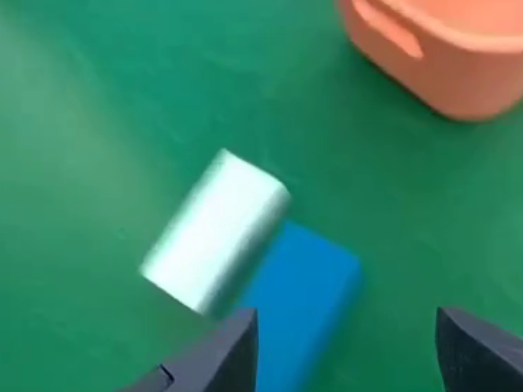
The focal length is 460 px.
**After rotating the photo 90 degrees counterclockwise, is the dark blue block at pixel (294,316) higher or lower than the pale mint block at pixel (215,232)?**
higher

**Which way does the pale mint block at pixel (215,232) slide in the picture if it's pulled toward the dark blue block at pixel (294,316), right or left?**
right

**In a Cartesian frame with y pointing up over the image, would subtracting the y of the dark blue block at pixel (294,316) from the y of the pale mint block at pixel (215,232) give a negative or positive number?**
positive

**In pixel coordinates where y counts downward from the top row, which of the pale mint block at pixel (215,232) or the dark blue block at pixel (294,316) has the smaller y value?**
the pale mint block

